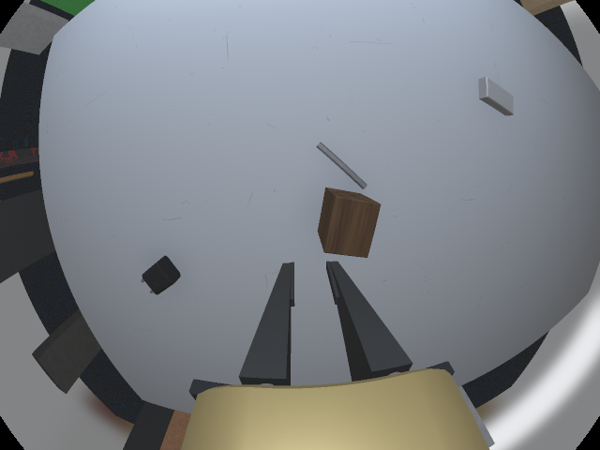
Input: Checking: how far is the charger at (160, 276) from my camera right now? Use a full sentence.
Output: Along the camera's viewing axis, the charger at (160, 276) is 218mm out.
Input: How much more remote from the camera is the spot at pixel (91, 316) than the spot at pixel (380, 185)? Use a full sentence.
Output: The distance from the camera to the spot at pixel (91, 316) exceeds that to the spot at pixel (380, 185) by 56mm.
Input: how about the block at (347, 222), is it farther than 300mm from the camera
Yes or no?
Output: No
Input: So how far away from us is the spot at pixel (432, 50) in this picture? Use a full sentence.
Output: From the viewpoint of this photo, the spot at pixel (432, 50) is 172mm away.
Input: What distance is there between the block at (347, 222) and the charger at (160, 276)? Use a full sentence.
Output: The estimated distance from the charger at (160, 276) to the block at (347, 222) is 214mm.
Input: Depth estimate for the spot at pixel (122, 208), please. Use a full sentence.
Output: The picture puts the spot at pixel (122, 208) at a depth of 220mm.
